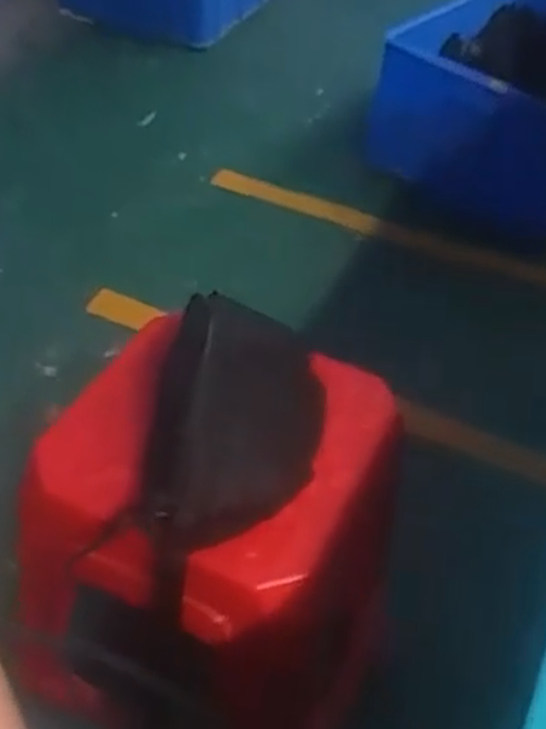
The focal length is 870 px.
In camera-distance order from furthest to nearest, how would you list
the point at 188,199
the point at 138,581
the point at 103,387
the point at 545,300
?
the point at 188,199 → the point at 545,300 → the point at 103,387 → the point at 138,581

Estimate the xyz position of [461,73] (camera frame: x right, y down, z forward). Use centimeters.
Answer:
(42.6, -65.9, 203.4)

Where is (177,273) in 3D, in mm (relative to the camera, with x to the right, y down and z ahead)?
(-249, -235, 2253)

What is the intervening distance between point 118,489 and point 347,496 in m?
0.202

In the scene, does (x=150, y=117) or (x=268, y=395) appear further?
(x=150, y=117)

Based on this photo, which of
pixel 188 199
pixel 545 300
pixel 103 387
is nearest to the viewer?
pixel 103 387

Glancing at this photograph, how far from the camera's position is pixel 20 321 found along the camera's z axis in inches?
81.49

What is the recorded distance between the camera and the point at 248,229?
2.169 meters

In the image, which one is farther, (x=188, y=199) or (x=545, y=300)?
(x=188, y=199)

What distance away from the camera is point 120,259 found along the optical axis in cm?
227.5

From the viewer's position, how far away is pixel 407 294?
2077 mm

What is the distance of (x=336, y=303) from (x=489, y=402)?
447mm

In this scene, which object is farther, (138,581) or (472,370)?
(472,370)

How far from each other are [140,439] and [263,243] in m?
1.437

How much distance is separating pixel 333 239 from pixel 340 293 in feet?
0.437

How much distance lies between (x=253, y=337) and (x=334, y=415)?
0.346 feet

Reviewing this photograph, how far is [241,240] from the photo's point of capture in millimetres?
2173

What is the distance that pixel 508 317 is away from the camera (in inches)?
78.74

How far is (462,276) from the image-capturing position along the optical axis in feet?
6.522

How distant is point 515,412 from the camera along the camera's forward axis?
83.44 inches

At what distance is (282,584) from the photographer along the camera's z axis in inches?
26.77

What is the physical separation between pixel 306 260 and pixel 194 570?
1.521 metres

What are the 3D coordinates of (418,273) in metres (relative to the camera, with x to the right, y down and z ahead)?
(0.336, -0.209, 2.038)
